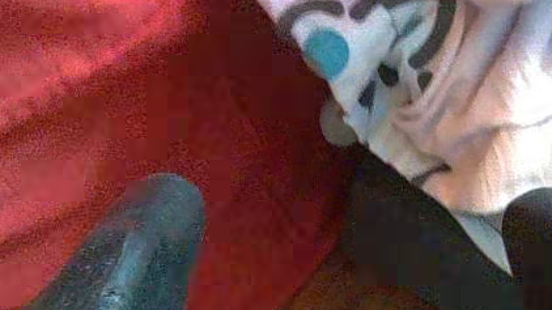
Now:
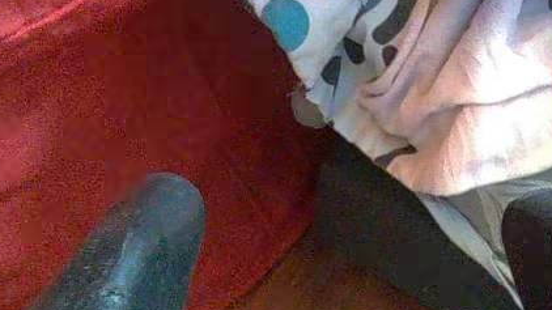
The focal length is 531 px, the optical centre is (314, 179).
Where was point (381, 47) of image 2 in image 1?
[416, 72]
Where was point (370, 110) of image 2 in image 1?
[406, 132]
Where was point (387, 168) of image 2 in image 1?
[423, 187]
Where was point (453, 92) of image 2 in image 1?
[489, 114]
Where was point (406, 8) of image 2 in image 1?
[439, 35]
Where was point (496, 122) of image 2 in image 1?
[532, 141]
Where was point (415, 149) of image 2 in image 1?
[450, 169]
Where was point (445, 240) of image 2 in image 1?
[478, 254]
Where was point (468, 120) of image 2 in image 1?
[505, 141]
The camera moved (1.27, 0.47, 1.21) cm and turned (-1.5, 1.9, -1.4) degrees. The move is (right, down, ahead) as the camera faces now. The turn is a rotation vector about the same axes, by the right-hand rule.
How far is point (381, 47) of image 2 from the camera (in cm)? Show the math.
Match in image 1: (416, 72)
Lens distortion: small
Corrected for the turn = (416, 72) rotated by (1.5, -1.9, 1.4) degrees = (401, 60)
Parallax in x = 401 - 381 = 20 px
Pixels from centre = 401 - 314 = 87 px
Depth = (focal length * move right - pixels from centre * move ahead) / parallax = (531 * 1.27 - 87 * 1.21) / 20 = (674.37 - 105.27) / 20 = 569.1 / 20 = 28.5 cm
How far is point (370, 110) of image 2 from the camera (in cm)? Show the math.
Match in image 1: (406, 132)
Lens distortion: small
Corrected for the turn = (406, 132) rotated by (1.5, -1.9, 1.4) degrees = (389, 120)
Parallax in x = 389 - 370 = 19 px
Pixels from centre = 389 - 314 = 75 px
Depth = (focal length * move right - pixels from centre * move ahead) / parallax = (531 * 1.27 - 75 * 1.21) / 19 = (674.37 - 90.75) / 19 = 583.62 / 19 = 30.7 cm
